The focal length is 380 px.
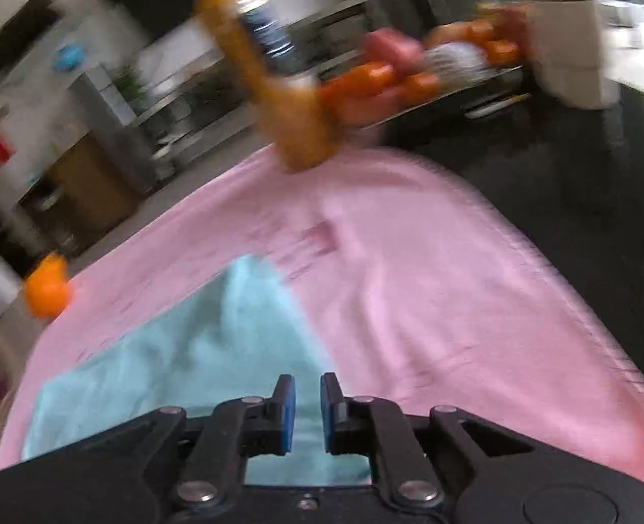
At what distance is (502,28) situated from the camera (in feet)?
1.244

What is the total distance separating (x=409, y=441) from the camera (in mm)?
72

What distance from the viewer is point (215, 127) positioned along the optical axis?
2273mm

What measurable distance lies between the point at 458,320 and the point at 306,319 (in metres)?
0.113

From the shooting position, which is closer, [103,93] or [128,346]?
[128,346]

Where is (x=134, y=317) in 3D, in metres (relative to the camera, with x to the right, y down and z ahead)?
(-0.225, 0.064, 0.412)

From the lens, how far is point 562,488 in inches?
1.90

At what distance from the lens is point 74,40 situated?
1.757 m

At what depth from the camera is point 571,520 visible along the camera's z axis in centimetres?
4.0

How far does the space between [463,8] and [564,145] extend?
2.049 m

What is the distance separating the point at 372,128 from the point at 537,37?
23.7 cm

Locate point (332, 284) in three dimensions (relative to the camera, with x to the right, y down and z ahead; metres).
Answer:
(0.008, 0.017, 0.296)

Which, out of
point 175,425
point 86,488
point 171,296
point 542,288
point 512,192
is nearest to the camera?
point 86,488

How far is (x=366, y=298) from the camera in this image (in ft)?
0.883

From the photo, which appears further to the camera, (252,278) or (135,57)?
(135,57)

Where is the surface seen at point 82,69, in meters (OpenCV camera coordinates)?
(-1.534, -1.304, 1.867)

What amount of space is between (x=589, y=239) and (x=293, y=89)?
363mm

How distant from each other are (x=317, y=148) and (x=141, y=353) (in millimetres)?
327

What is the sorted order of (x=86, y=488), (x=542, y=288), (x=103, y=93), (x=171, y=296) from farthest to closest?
(x=103, y=93) → (x=171, y=296) → (x=542, y=288) → (x=86, y=488)

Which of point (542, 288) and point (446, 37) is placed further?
point (446, 37)

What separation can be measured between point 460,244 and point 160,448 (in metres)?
0.246

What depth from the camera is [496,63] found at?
381mm

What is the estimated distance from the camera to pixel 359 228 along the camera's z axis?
33.1 cm
